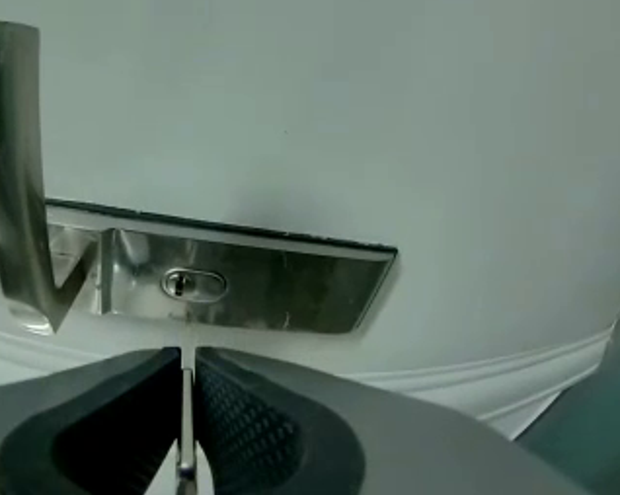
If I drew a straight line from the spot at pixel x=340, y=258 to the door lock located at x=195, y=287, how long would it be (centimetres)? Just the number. 8.8
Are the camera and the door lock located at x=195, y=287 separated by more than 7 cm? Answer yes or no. yes
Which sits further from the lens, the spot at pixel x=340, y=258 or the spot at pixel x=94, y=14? spot at pixel x=340, y=258
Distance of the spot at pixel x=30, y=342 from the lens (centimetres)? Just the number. 15.7
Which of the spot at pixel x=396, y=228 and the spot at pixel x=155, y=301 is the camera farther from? spot at pixel x=396, y=228
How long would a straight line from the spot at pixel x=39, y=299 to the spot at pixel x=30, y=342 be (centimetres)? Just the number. 13.7
